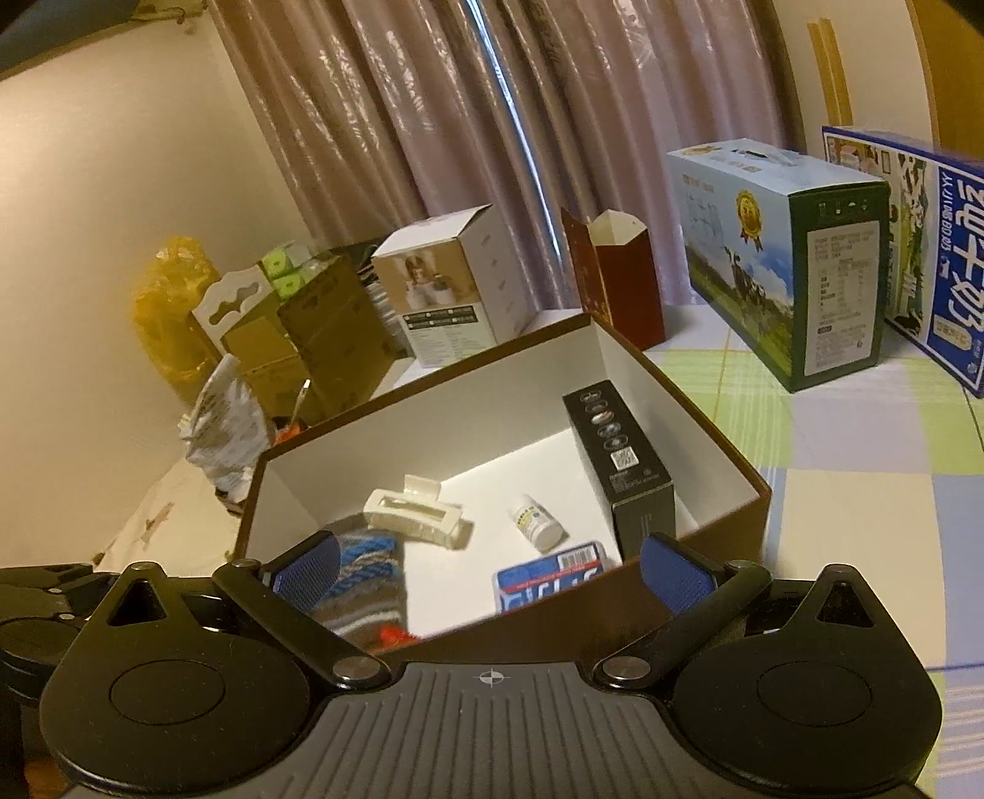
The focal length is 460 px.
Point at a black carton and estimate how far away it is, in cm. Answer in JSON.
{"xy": [630, 478], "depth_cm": 28.6}
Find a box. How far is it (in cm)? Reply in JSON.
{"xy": [784, 234], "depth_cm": 29.9}
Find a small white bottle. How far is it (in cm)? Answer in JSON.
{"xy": [527, 514], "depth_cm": 36.1}
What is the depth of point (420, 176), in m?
1.380
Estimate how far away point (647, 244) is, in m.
0.445
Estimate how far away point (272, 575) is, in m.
0.089
